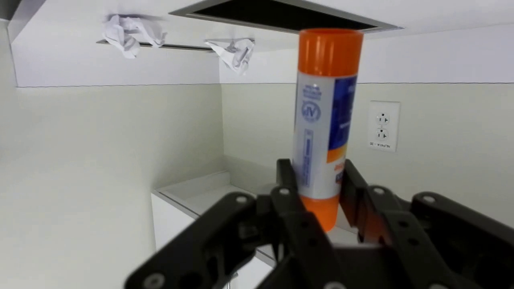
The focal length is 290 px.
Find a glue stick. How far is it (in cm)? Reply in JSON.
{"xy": [329, 53], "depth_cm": 11.9}
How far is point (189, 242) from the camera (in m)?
0.095
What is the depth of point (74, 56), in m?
0.768
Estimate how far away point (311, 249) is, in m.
0.086
